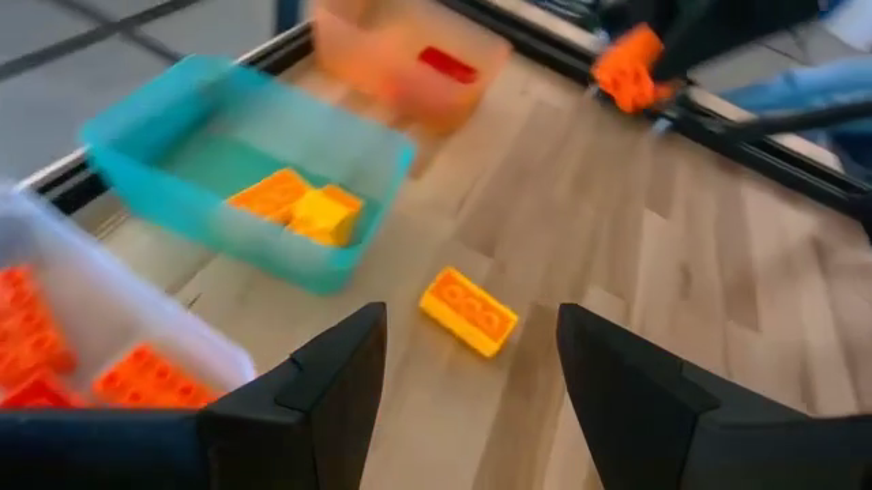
Query: Would tapping the teal bin at pixel column 215, row 127 from the right move it closer to the middle of the image?
Result: No
Query: A puck slides from the teal bin at pixel column 215, row 127 horizontally toward the left border of the image. Will it go over the image's central vertical line?
Result: No
